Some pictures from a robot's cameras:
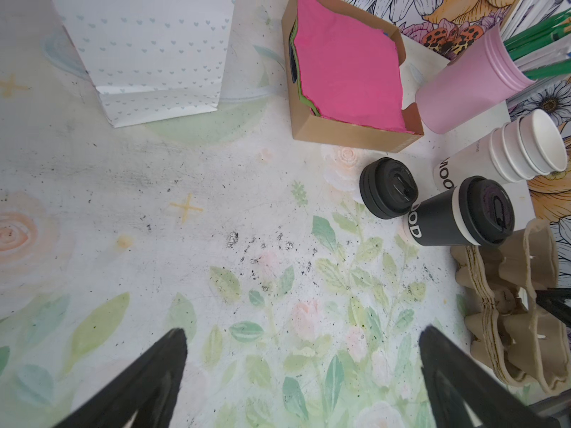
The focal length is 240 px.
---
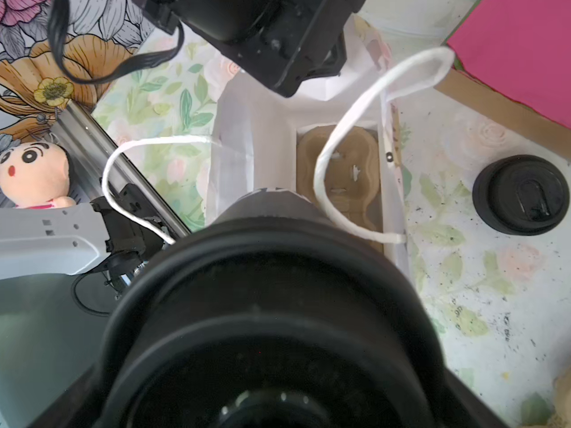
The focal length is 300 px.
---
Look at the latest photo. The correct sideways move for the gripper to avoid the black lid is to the left.
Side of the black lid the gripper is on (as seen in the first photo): left
